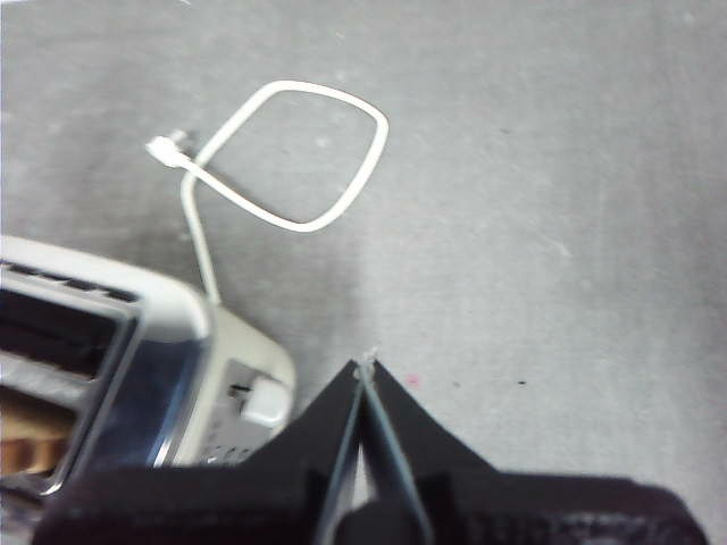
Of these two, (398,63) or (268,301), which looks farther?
(398,63)

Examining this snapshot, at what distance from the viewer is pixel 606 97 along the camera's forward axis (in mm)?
502

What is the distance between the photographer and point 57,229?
554mm

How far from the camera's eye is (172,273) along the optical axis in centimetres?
51.4

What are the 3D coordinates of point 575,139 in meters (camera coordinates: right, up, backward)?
(0.194, 0.127, -0.493)

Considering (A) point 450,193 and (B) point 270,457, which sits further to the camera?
(A) point 450,193

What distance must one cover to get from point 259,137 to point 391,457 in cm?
51.4

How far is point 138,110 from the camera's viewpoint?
596 mm

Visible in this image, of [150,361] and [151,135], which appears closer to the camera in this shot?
[150,361]

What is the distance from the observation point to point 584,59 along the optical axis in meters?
0.522

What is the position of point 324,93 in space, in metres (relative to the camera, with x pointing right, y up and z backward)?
(-0.053, 0.194, -0.560)

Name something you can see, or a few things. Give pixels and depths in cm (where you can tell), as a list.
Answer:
- white power cord [265, 217]
- button [265, 400]: 30.2 cm

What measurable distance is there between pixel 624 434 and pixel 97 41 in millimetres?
729

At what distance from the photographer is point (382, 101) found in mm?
544

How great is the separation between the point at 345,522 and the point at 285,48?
0.602m

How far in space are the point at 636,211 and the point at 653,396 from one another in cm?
16.2

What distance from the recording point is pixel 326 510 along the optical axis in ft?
0.251

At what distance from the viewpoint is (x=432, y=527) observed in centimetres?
6.7
